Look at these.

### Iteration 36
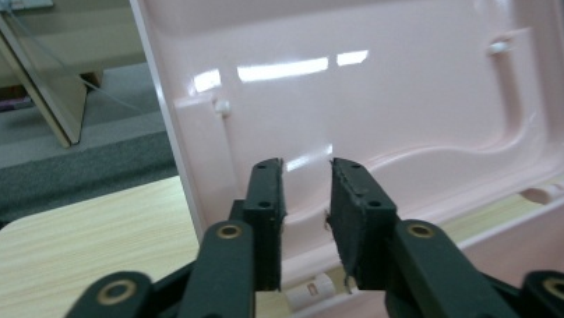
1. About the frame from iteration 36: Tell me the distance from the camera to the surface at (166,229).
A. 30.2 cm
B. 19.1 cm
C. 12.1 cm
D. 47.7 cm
A

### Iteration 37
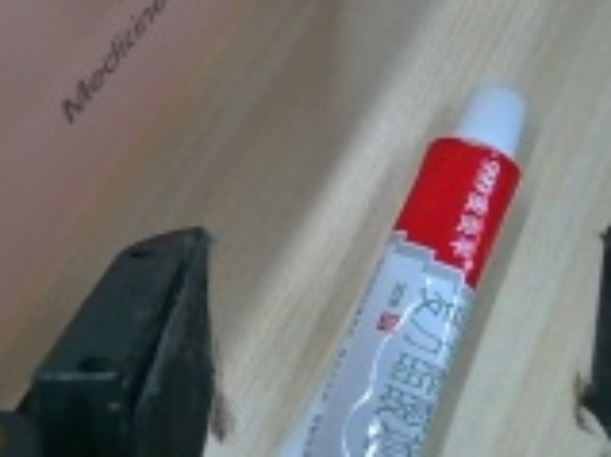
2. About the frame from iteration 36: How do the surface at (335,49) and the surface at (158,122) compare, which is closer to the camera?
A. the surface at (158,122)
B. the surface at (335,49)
B
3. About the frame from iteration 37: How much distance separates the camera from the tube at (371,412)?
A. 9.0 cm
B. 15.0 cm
B
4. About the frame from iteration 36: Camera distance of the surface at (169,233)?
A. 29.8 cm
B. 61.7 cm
A
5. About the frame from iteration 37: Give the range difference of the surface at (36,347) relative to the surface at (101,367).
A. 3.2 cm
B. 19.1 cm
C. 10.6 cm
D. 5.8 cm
C
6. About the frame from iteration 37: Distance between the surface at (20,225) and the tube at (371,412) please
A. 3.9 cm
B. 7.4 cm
B
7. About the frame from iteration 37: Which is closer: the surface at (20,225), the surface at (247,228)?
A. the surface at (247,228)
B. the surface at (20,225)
B
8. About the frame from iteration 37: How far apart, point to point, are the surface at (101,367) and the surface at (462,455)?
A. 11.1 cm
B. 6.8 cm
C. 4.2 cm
A
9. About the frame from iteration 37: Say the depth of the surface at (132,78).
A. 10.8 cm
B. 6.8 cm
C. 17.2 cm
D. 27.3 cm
C
